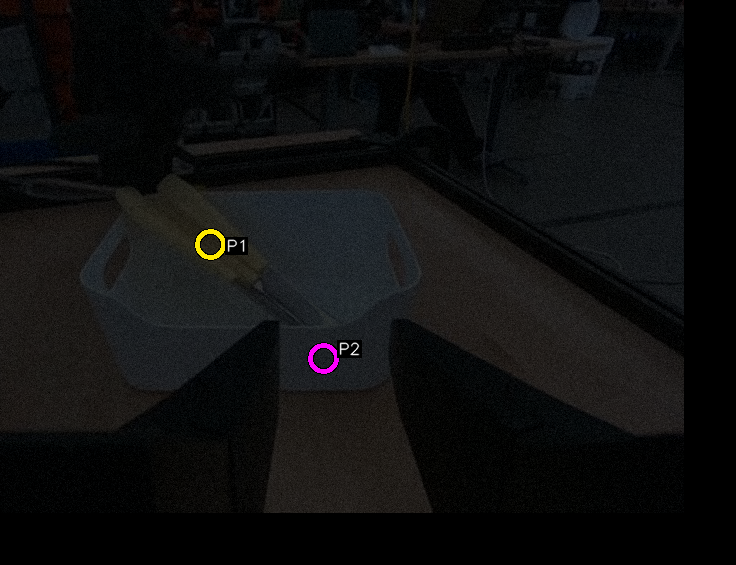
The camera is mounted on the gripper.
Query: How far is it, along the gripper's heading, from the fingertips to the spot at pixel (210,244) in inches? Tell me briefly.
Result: About 8.3 inches along the axis.
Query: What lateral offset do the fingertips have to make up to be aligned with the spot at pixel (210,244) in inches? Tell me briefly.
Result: 2.6 inches to the left, roughly.
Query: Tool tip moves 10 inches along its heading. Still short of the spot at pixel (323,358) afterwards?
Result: no
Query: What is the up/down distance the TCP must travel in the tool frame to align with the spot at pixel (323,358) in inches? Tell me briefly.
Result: Moving 3.7 inches down aligns it.
